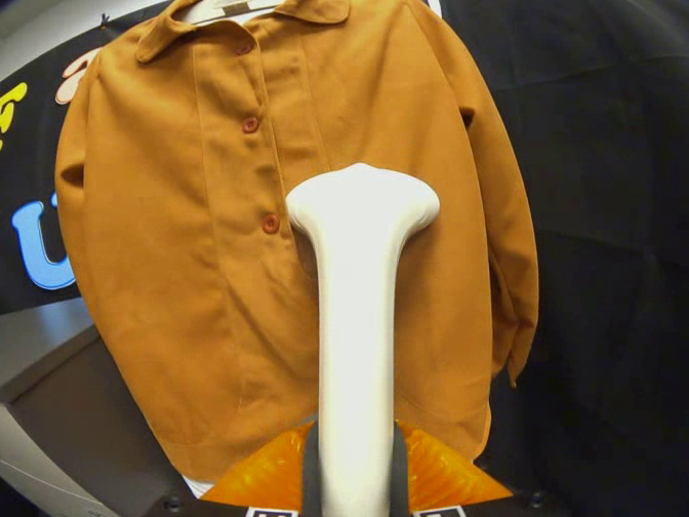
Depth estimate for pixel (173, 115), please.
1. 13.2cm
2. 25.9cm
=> 2
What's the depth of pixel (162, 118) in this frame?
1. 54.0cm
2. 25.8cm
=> 2
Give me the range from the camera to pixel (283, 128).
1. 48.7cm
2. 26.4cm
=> 2
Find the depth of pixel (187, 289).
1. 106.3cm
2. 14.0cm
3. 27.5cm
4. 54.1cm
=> 3
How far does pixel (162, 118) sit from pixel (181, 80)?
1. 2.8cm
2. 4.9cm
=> 2
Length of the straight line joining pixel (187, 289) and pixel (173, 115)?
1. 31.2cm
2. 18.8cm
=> 2
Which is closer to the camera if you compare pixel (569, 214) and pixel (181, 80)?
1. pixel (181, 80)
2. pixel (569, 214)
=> 1
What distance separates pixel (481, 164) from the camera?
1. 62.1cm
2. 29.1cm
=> 2
